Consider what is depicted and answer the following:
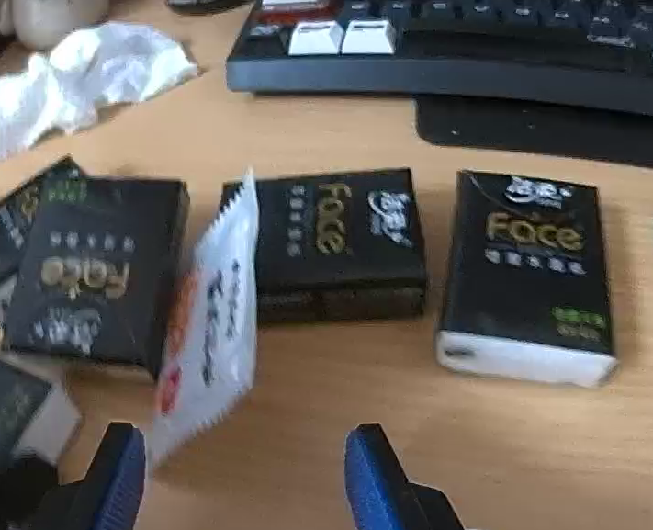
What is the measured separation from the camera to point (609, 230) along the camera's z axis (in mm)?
179

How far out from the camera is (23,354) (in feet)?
0.48

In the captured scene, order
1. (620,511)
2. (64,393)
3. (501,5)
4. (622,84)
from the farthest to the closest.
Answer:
(501,5), (622,84), (64,393), (620,511)

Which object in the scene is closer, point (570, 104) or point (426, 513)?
point (426, 513)

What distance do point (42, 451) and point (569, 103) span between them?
230mm

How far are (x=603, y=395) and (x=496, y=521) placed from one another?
0.155 feet

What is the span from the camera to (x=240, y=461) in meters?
0.14

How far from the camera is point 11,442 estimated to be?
0.13 m

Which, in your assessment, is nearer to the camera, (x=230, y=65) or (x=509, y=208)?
(x=509, y=208)

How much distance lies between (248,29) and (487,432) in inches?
8.10

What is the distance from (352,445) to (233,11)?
29.3cm

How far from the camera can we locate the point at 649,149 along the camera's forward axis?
19.9 centimetres

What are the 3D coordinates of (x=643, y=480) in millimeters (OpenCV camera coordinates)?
(86, 55, 125)

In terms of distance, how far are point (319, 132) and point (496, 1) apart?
0.352ft

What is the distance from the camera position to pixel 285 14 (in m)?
0.25

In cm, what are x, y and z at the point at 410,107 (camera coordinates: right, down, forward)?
(3.7, -6.7, 23.4)

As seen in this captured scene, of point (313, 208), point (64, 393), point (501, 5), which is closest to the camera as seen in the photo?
point (64, 393)

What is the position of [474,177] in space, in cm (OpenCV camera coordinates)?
(4.7, -2.7, 17.2)

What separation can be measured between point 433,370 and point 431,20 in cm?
15.6

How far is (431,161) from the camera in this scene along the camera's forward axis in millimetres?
210

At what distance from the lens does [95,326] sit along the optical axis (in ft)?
0.49

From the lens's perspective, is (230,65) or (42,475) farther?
(230,65)

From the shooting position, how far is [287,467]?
141 millimetres
